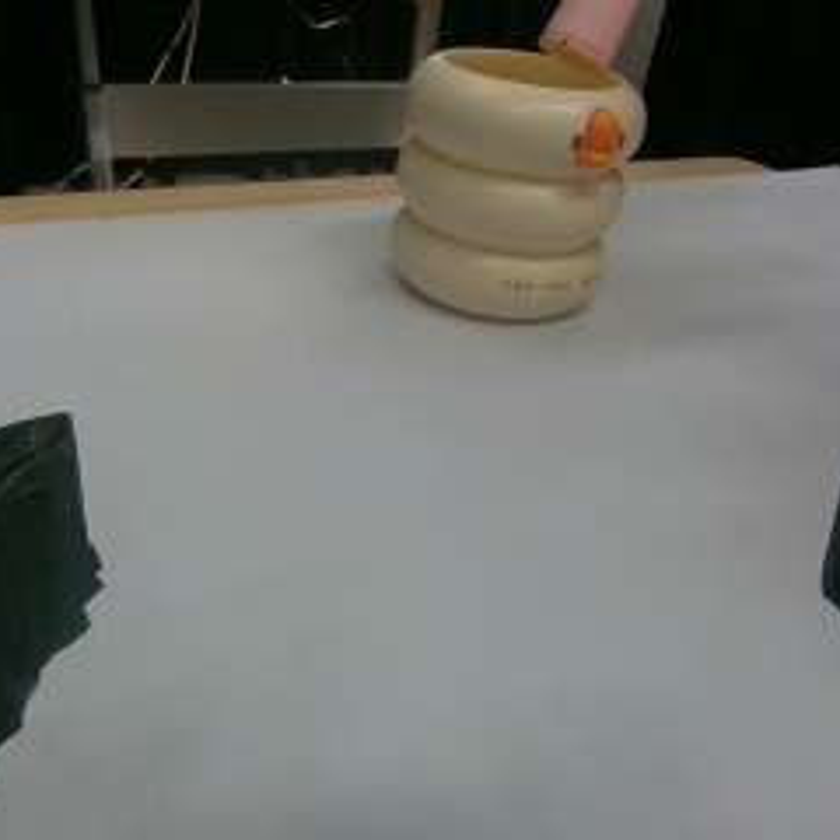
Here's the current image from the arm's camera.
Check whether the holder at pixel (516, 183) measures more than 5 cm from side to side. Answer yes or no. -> Yes
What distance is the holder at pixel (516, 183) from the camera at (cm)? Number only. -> 30.5
